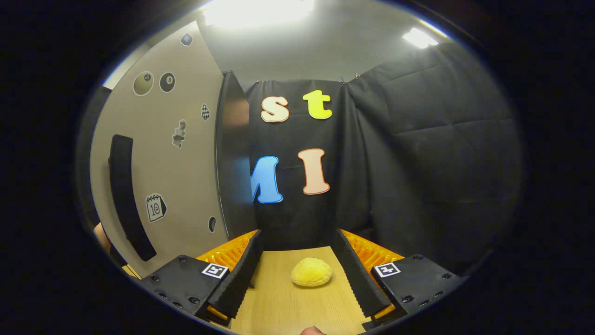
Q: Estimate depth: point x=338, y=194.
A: 96.3 cm.
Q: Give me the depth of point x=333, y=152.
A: 98.3 cm.
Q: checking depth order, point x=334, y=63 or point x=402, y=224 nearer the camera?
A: Point x=402, y=224.
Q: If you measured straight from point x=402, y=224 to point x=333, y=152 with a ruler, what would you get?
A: 68.2 cm.
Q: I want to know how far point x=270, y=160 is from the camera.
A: 91.8 cm.
